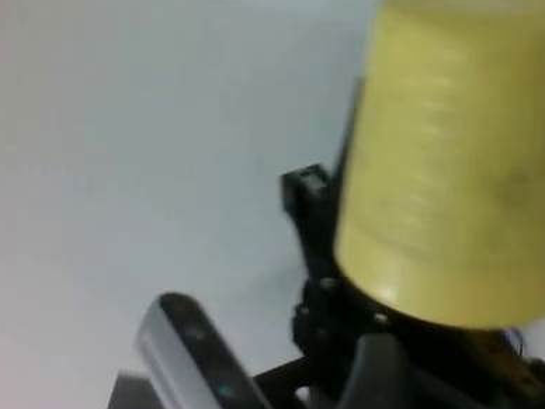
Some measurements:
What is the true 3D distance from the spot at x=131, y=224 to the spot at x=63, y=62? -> 0.28 meters
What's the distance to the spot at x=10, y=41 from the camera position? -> 1.32 meters
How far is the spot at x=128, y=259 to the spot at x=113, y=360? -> 0.16 meters
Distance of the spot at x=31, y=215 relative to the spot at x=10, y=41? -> 0.27 meters
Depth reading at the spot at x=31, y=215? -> 1.35 meters
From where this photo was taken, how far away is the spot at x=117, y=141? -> 1.38 meters
